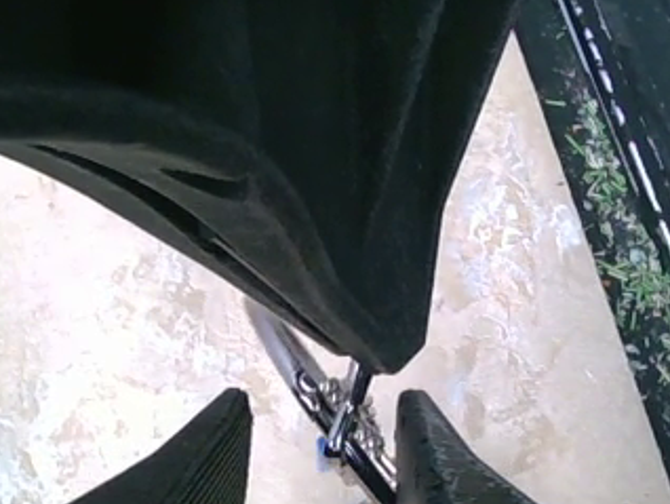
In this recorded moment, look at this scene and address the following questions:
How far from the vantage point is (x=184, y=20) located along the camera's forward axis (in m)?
0.07

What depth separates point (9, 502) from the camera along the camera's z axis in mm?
350

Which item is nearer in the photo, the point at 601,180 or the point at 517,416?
the point at 517,416

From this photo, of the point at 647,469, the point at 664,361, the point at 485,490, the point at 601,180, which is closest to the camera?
the point at 485,490

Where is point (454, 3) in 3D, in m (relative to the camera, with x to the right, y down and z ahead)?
(0.017, -0.034, 0.113)

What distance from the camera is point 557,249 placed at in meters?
0.35

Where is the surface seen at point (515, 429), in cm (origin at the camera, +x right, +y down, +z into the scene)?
(7.3, 7.2, 32.8)

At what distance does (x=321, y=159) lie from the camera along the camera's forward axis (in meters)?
0.10

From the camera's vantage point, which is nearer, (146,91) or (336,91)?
(146,91)

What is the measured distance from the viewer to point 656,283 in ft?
1.16

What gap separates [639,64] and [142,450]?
283 mm

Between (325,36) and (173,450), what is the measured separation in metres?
0.06

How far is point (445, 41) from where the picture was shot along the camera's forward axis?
11.6cm

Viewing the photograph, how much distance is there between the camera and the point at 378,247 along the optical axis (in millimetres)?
118

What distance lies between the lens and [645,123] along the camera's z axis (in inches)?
14.41

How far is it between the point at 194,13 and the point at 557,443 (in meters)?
0.29

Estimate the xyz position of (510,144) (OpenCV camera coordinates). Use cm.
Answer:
(8.1, -4.9, 37.5)

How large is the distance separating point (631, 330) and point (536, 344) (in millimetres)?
46

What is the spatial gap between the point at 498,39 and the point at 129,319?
0.29 meters

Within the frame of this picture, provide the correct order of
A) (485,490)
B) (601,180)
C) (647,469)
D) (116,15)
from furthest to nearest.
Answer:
(601,180) → (647,469) → (485,490) → (116,15)

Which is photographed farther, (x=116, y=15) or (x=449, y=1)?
(x=449, y=1)

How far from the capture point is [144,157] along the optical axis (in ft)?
0.22

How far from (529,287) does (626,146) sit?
8.1cm
